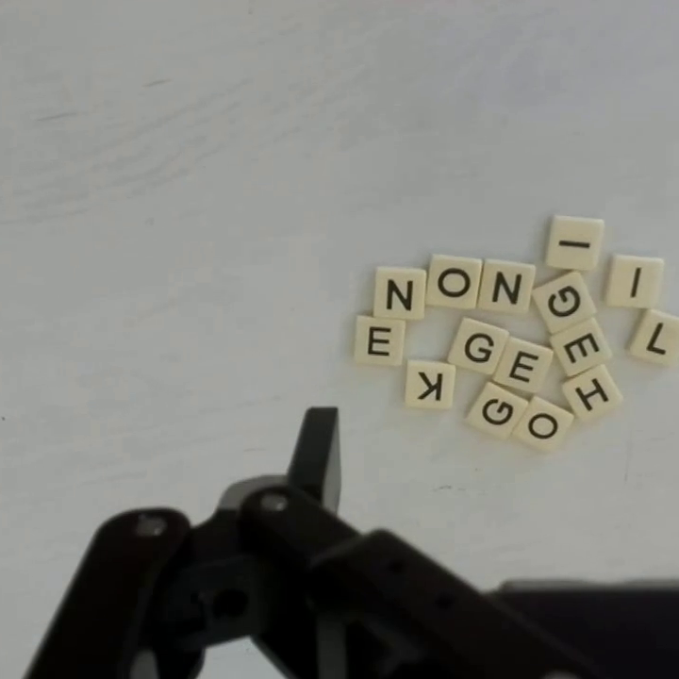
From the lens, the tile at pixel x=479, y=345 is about 262 mm away.
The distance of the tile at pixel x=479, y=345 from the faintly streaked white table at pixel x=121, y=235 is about 138 mm.
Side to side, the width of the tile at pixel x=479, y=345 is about 19 mm.
